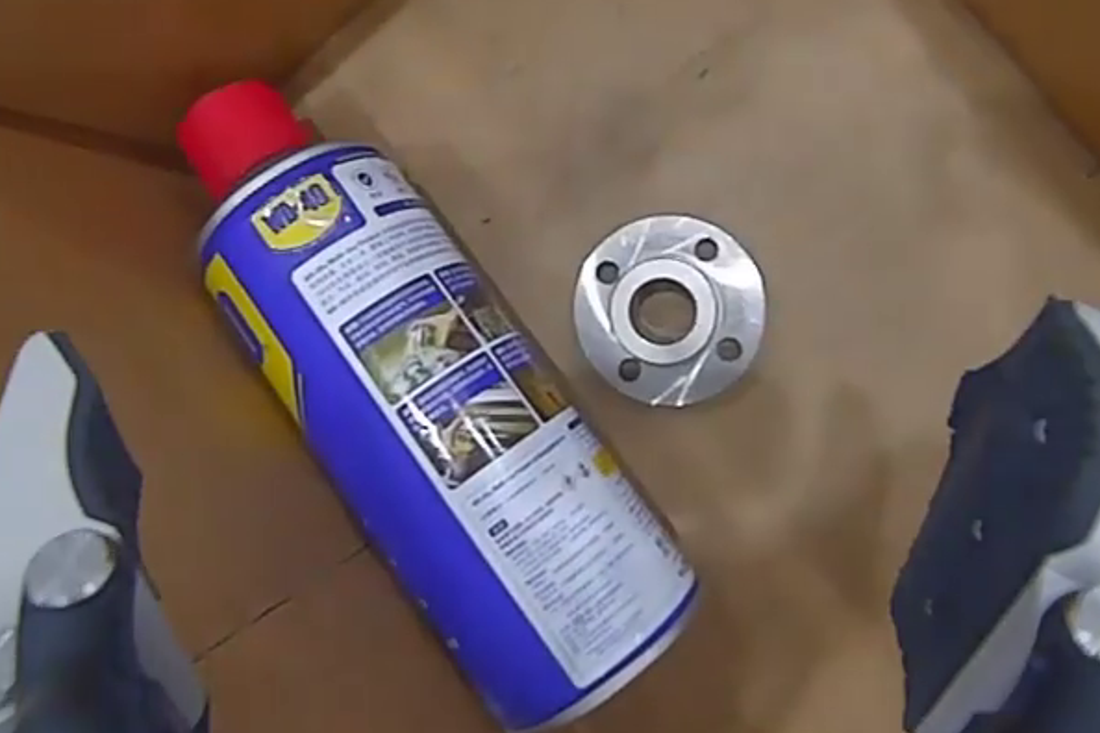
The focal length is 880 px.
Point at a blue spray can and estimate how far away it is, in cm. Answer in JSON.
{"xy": [437, 426], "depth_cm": 21.7}
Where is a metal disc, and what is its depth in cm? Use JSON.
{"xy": [675, 311], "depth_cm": 26.4}
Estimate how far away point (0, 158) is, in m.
0.212
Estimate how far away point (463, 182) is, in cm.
28.1
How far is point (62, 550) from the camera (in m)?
0.086
